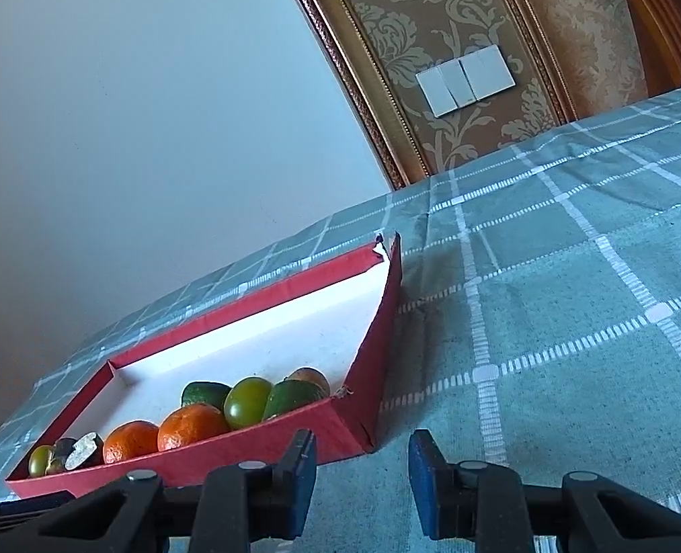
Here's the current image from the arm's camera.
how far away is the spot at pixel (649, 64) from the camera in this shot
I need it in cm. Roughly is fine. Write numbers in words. eighty-eight centimetres
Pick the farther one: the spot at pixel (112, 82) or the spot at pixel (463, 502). the spot at pixel (112, 82)
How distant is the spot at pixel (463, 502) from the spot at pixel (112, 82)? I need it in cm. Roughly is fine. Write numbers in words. one hundred four centimetres
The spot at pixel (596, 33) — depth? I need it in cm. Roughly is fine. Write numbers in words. ninety centimetres
